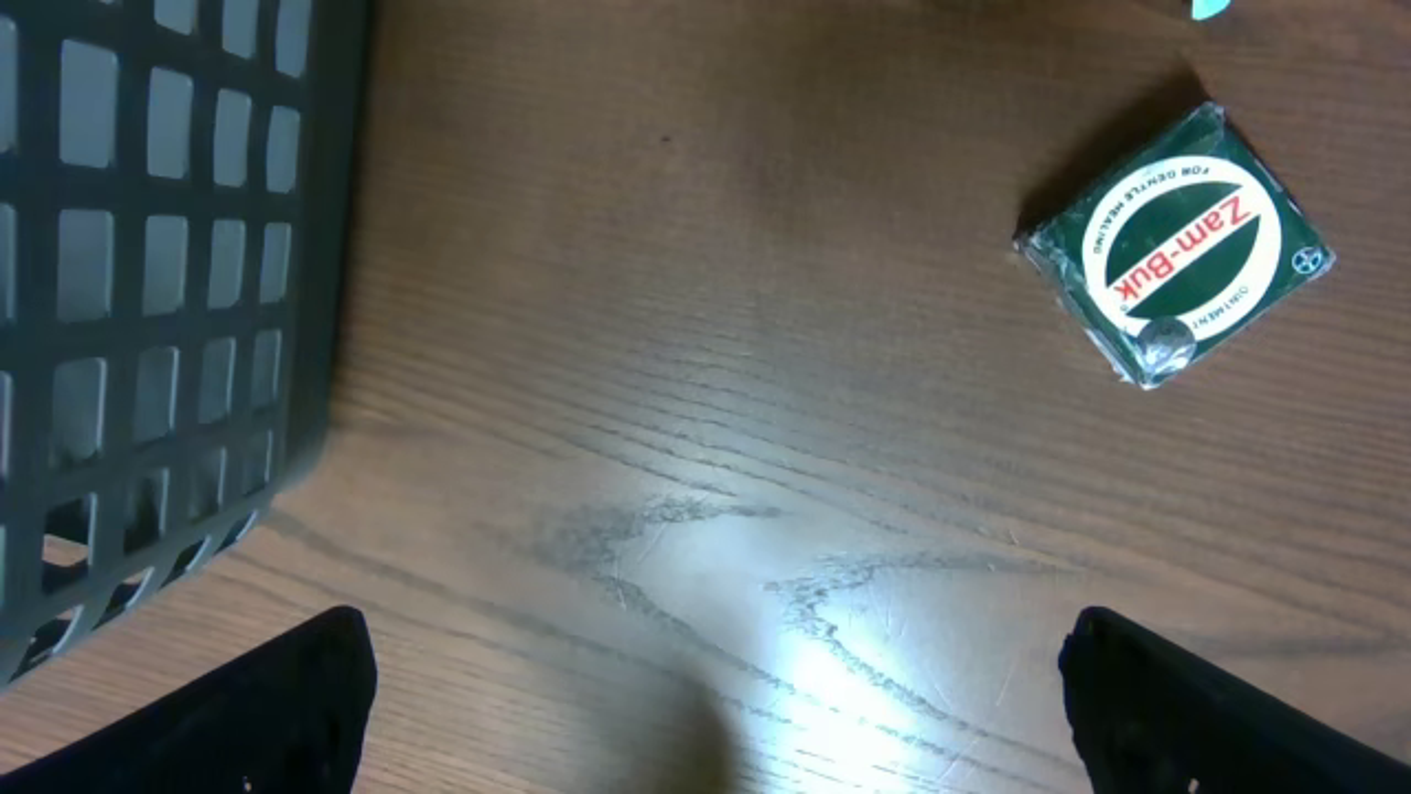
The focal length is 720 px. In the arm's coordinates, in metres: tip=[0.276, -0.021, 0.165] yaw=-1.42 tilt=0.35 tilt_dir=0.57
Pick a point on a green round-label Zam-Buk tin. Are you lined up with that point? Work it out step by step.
Green round-label Zam-Buk tin: pixel (1182, 245)
Where the gripper would land: (777, 423)
Gap right in the picture ≈ 0.123 m
Gap up in the picture ≈ 0.064 m
Picture right, in the arm's axes = (cos(yaw), sin(yaw)) = (cos(-1.42), sin(-1.42)) = (0.150, -0.989)
Picture up, in the arm's axes = (-sin(yaw), cos(yaw)) = (0.989, 0.150)
Move = gap right * picture right + gap up * picture up = 0.123 * (0.150, -0.989) + 0.064 * (0.989, 0.150) = (0.082, -0.112) m
Goal = tip + move = (0.276, -0.021) + (0.082, -0.112) = (0.358, -0.133) m
Length of the move = sqrt(0.082^2 + (-0.112)^2) = 0.139 m
Lined up (within 0.02 m)? 0.139 >= 0.02, so no
